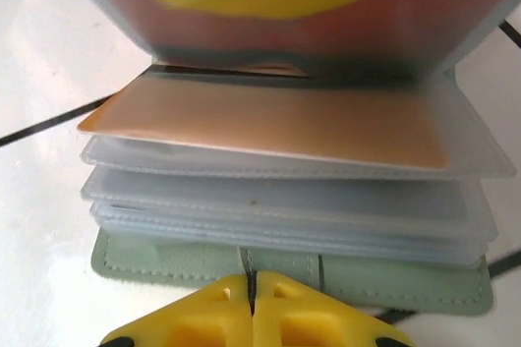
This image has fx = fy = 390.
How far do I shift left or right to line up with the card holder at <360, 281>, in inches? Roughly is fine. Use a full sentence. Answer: Lining my fingers up with the card holder at <360, 281> takes a sideways move of 1 in to the right.
